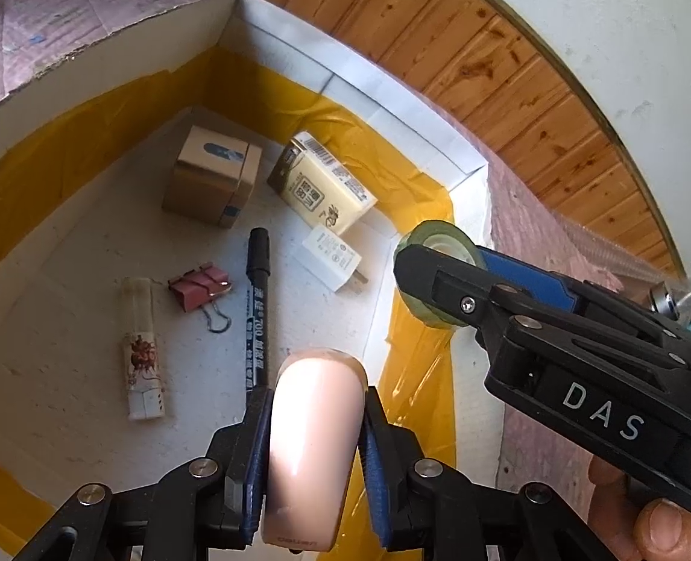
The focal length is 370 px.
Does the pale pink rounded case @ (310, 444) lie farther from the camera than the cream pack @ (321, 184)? no
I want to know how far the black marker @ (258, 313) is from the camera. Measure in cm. approx. 21.7 cm
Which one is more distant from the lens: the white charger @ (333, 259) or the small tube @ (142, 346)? the white charger
